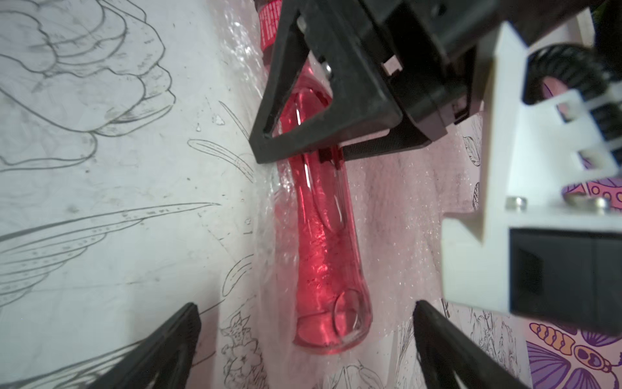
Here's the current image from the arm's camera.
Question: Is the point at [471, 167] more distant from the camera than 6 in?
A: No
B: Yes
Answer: B

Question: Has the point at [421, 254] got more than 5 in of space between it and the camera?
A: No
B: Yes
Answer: B

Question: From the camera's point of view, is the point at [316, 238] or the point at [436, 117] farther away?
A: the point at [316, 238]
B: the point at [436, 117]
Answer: A

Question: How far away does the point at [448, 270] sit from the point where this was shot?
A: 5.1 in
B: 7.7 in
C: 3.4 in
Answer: C

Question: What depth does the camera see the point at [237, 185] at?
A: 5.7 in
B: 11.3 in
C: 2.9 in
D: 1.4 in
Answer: A

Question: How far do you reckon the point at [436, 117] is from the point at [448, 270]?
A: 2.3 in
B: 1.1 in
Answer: A

